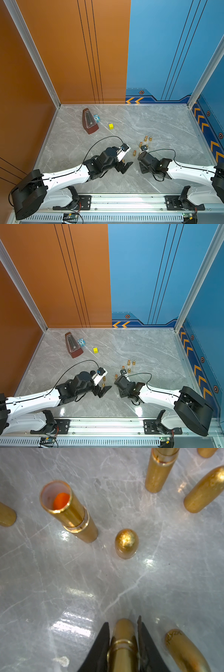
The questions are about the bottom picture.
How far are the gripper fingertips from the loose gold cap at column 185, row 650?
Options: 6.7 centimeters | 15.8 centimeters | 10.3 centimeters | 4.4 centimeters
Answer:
4.4 centimeters
